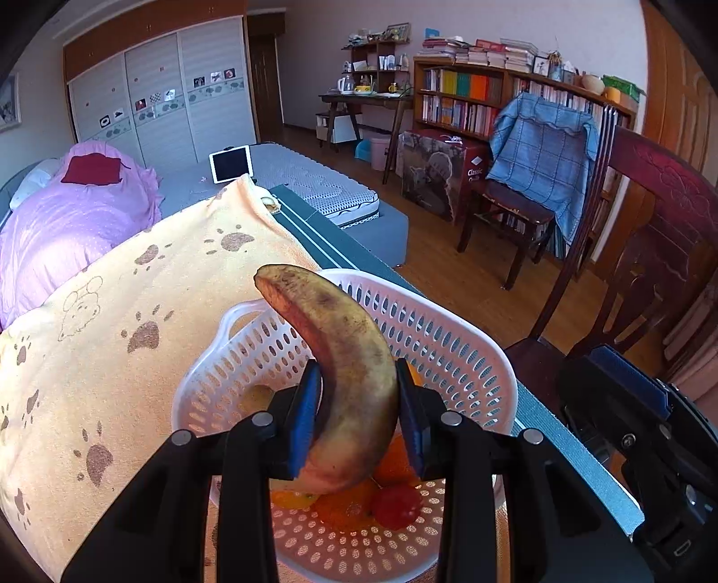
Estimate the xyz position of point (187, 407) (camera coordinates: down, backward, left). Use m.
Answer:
(0.063, -0.125, 0.095)

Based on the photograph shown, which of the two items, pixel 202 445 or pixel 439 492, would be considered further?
pixel 439 492

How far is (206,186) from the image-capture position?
55.16 inches

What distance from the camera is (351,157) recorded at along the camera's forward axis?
9.103 feet

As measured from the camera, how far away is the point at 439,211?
68.52 inches

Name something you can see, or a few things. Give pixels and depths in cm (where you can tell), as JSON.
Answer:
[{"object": "pale yellow paw-print towel", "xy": [112, 323]}, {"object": "white perforated plastic basket", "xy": [453, 341], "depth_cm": 16.8}]

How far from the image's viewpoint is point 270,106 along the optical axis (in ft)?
13.64

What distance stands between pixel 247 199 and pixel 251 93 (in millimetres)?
3512

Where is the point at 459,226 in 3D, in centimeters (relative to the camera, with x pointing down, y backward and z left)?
(-45.7, -168.1, -67.5)

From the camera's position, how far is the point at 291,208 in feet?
1.35

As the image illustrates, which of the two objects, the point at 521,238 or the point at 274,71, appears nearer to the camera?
the point at 521,238

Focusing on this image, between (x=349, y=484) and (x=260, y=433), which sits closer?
(x=260, y=433)

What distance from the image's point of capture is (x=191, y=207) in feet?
1.24

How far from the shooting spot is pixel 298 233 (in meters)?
0.36

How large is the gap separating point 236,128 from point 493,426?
12.585 feet

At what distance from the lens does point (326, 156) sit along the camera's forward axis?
2840mm

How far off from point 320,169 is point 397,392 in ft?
5.05

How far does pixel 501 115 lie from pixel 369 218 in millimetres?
996
